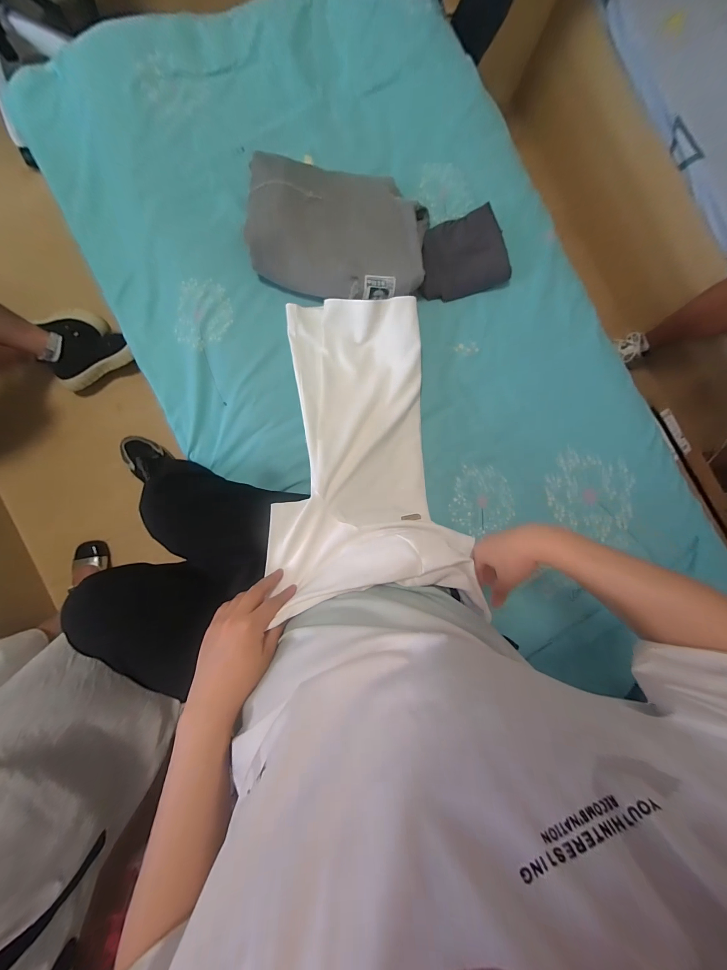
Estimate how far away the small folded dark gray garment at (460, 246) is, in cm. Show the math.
Edges: (419, 292), (511, 266)
True size ~ 20.9 cm
Apparent size = sqrt((511 - 419)**2 + (292 - 266)**2) = 96 px
Focal length ~ 320 px
Depth = focal length * true size / apparent size = 320 * 20.9 / 96 = 69.7 cm
